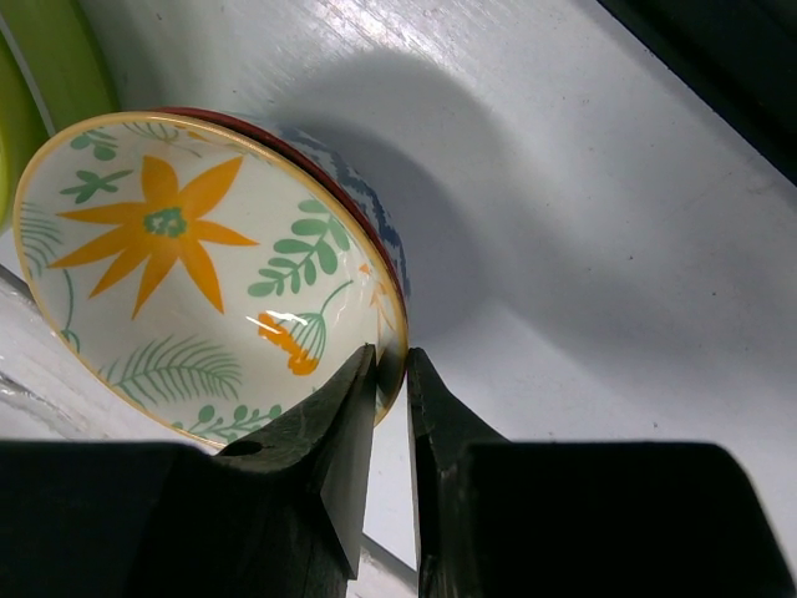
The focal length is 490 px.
[request] Estimate depth: the floral bowl at (192, 264).
[reply] 18.8 cm
[request] How wide does the floral bowl at (192, 264) measure?
[reply] 12.1 cm
